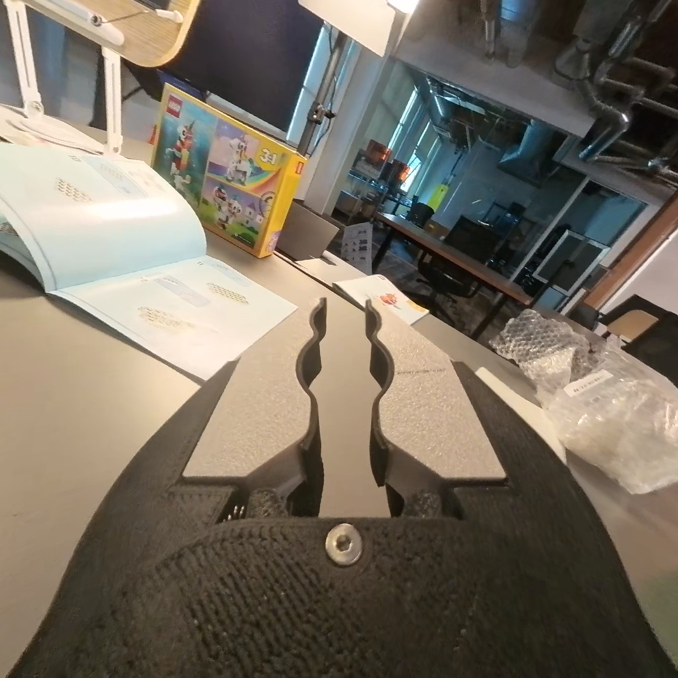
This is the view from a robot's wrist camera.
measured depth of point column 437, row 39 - 3.99m.
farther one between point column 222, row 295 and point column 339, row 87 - Point column 339, row 87.
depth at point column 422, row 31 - 4.03m.
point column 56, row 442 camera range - 0.15m.
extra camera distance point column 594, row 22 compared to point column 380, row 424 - 2.52m.
